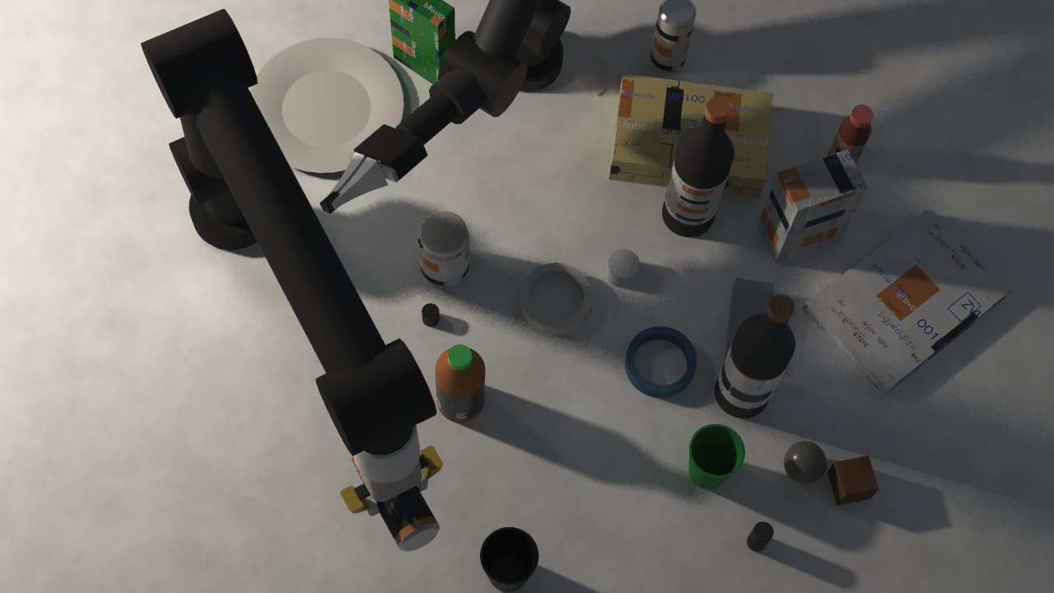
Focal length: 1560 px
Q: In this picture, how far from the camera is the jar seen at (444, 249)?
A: About 2.08 m.
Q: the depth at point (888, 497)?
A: About 2.08 m.
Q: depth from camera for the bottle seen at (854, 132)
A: About 2.18 m.
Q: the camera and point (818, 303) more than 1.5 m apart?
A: Yep.
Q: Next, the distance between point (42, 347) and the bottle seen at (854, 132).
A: About 1.16 m.
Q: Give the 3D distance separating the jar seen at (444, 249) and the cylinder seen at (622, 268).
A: About 0.26 m.
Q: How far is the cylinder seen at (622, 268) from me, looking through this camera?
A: About 2.17 m.
